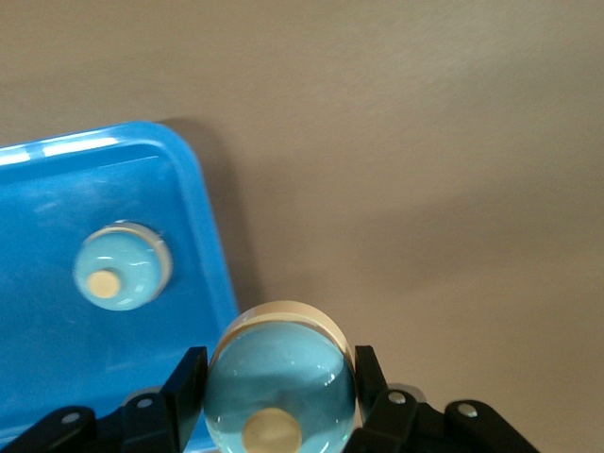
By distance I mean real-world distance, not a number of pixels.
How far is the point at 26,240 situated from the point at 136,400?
0.746 ft

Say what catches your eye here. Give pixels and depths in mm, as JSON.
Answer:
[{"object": "bell", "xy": [279, 391], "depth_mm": 120}]

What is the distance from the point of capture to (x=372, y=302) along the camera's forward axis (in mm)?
299

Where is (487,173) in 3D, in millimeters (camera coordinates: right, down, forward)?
(138, -41, 275)

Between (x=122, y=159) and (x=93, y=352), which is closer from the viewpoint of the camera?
(x=122, y=159)

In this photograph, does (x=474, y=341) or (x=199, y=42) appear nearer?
(x=199, y=42)

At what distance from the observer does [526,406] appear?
1.097 ft

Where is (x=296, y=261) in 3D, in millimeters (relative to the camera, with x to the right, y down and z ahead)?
(-6, 27, 287)

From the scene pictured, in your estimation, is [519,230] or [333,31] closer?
[333,31]

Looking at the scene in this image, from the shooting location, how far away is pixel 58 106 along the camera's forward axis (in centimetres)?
25.0

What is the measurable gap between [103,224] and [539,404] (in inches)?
16.07

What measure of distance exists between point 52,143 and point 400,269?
0.839 ft

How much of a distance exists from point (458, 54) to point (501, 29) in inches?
1.29

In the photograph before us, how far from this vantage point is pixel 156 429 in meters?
0.094

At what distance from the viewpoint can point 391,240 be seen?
286 mm

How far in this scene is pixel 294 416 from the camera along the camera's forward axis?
0.119 meters

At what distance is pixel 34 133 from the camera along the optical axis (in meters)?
0.254

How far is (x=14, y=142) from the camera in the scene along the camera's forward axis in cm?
25.5
